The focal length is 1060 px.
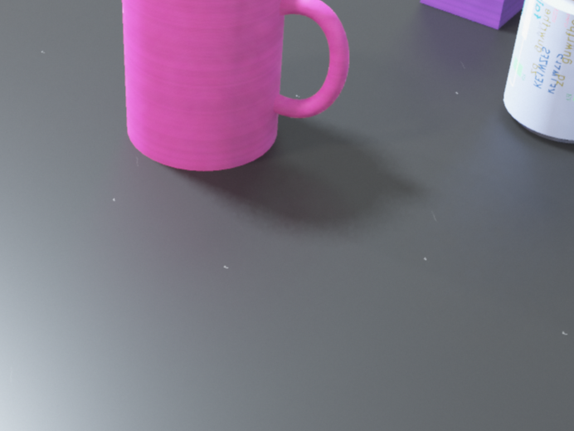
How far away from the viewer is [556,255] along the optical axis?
523 mm

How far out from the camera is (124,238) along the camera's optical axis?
514 mm

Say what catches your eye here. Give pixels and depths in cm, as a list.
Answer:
- mug (215, 60): 52.0 cm

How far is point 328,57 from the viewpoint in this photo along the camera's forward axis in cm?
66.1

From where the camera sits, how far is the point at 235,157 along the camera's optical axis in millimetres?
561

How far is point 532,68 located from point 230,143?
0.566 ft

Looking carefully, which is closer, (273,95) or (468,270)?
(468,270)

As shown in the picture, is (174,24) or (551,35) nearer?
(174,24)

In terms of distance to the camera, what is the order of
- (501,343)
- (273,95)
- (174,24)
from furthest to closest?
(273,95)
(174,24)
(501,343)

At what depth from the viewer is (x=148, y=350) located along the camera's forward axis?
0.46 m

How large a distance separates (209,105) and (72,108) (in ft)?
0.34

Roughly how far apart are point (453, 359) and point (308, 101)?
16.9 cm

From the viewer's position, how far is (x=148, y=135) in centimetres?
55.9

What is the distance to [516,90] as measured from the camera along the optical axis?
1.973 ft

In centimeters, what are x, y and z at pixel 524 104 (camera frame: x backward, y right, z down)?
(-59.7, 13.4, -6.3)

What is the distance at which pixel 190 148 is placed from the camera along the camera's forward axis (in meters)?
0.55

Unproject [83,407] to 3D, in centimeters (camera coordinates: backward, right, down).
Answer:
(-43.0, -8.2, 7.7)

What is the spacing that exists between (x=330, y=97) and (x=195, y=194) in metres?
0.09
